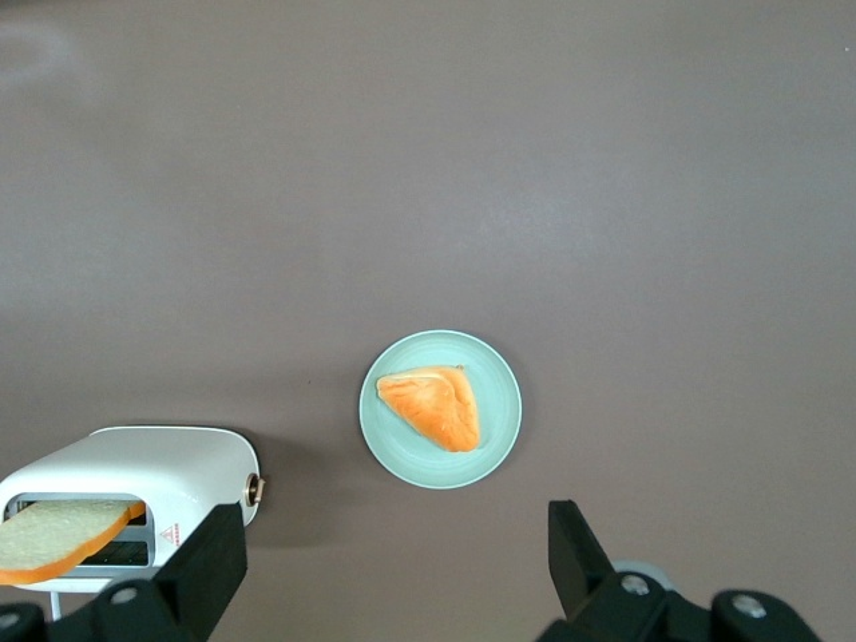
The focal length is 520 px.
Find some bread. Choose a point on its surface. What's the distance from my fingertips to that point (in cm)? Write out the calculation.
Where the fingertips would meet: pixel (401, 499), depth ~ 15.5 cm
Bread: pixel (432, 397), depth ~ 62.0 cm
Forward = object depth - fingertip depth = 62.0 - 15.5 = 46.5 cm
Right of the fingertips ~ 0.8 cm
Down from the fingertips ~ 3.7 cm
Distance = sqrt(forward**2 + right**2 + down**2) = sqrt(46.5**2 + 0.8**2 + 3.7**2) = 46.7 cm
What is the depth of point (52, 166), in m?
0.64
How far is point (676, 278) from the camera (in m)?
0.65
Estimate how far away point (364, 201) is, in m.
0.64
